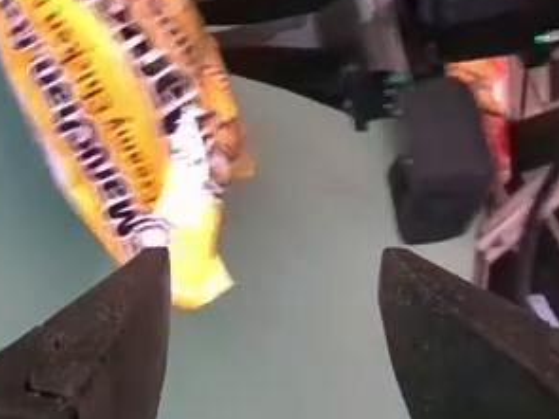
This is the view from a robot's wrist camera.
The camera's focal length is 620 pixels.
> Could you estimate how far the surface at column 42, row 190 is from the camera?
The camera is 20.4 centimetres from the surface at column 42, row 190.
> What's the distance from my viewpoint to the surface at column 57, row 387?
Depth: 6.0 centimetres.
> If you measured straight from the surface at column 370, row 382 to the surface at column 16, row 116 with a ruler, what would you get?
~22.6 centimetres
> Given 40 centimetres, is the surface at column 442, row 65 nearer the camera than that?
Yes
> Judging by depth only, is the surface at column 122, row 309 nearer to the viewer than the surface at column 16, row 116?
Yes
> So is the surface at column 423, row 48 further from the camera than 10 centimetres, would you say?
Yes
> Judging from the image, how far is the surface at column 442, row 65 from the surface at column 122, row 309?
Around 18.6 centimetres.
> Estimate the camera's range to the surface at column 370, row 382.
It's about 33.4 centimetres away.
